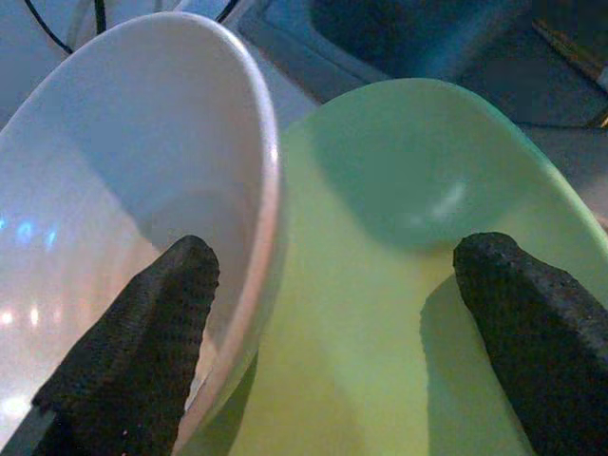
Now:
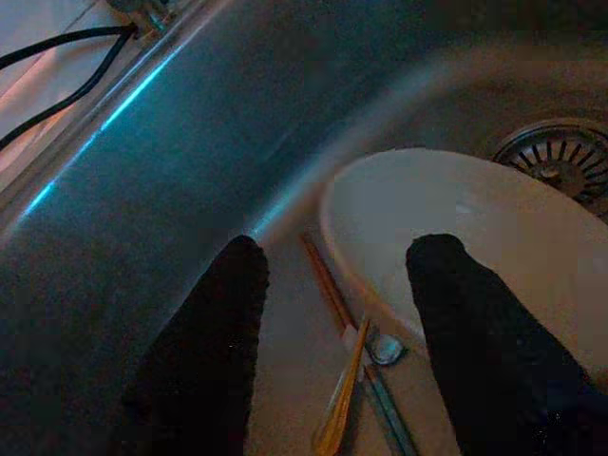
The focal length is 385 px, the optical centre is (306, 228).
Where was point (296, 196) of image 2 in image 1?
out of view
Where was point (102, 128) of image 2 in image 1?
out of view
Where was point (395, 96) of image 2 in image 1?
out of view
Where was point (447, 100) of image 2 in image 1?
out of view
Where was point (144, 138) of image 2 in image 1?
out of view
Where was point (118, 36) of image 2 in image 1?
out of view
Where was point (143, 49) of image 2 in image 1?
out of view
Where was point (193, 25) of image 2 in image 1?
out of view
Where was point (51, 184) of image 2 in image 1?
out of view
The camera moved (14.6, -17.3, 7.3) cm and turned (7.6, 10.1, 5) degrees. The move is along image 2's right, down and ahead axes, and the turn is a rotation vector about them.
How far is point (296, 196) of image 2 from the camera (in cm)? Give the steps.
Same point in image 1: out of view, so can't triangulate
Depth by eye ≈ 35.4 cm
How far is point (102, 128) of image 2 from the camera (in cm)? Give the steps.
Same point in image 1: out of view, so can't triangulate
Depth by eye ≈ 27.1 cm
